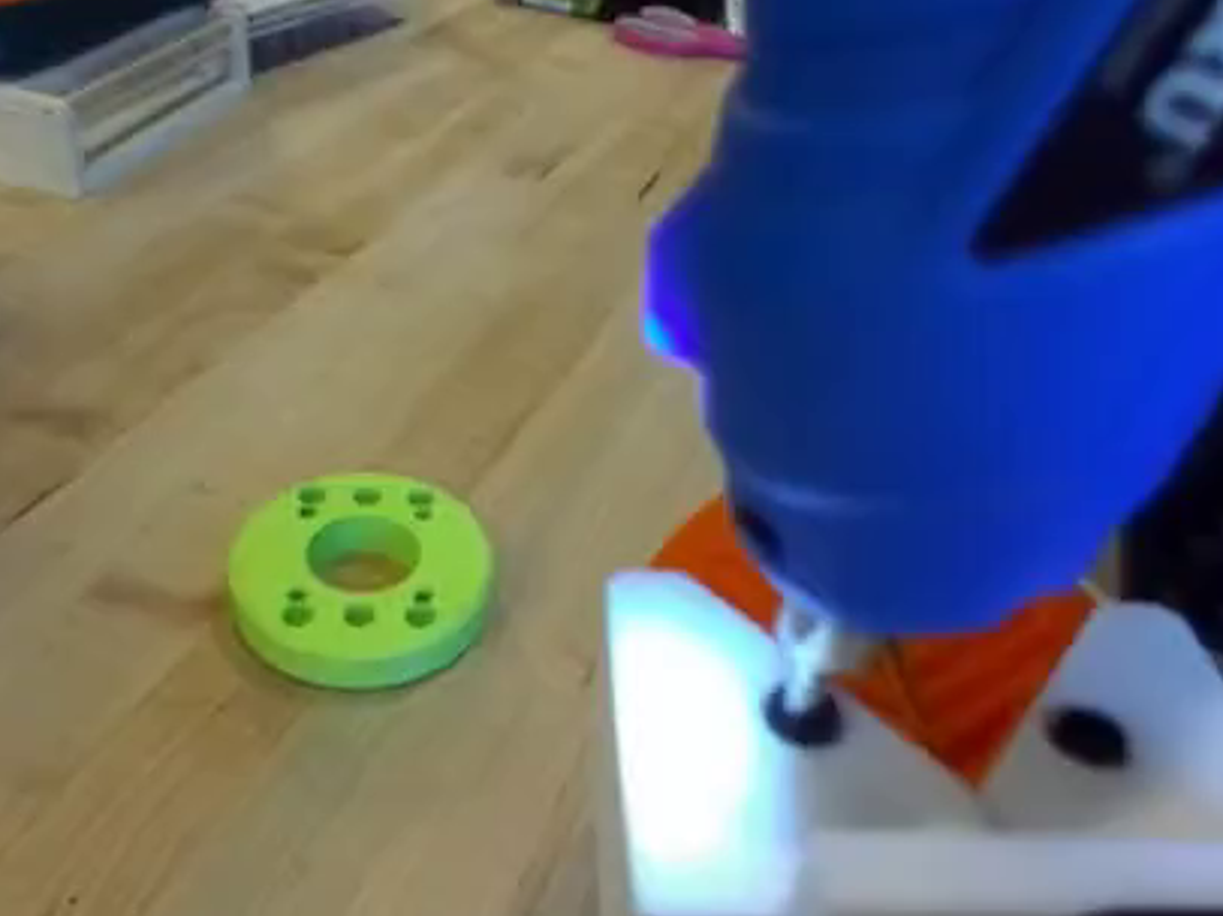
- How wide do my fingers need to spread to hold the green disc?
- 8.4 cm
